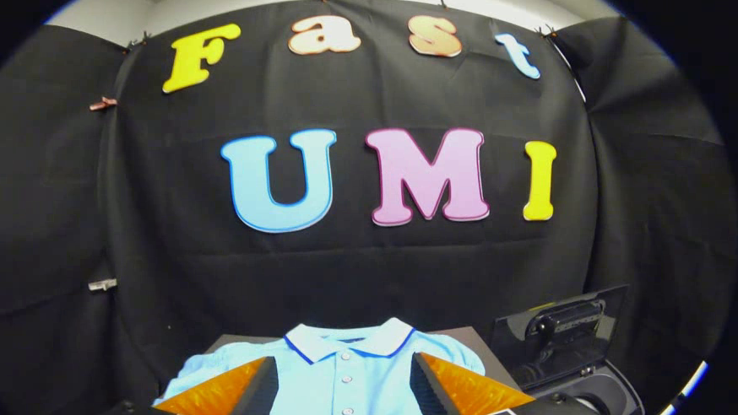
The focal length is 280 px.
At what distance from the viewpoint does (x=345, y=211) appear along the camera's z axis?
788 millimetres

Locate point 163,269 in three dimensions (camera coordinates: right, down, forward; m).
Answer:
(-0.685, 0.213, 0.717)

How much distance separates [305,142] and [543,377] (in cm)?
86.9

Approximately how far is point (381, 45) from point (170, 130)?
739 millimetres

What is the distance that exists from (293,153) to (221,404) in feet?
2.456

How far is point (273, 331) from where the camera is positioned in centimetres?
77.7

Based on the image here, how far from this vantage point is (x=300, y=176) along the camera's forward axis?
0.758 m

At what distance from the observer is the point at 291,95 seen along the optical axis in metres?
0.739

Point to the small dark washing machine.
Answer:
(599, 395)

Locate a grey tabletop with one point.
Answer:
[251,339]

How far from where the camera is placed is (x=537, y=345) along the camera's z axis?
36.2 centimetres

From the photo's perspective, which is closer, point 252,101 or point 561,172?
point 252,101

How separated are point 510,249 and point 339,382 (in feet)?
2.656

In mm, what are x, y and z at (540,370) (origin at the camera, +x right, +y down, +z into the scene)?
(338, 328, 354)

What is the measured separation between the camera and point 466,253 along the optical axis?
2.722 feet

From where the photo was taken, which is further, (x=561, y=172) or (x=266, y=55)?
(x=561, y=172)

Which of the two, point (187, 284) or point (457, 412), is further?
point (187, 284)

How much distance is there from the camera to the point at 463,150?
2.642 feet

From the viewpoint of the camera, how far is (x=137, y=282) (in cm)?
65.3
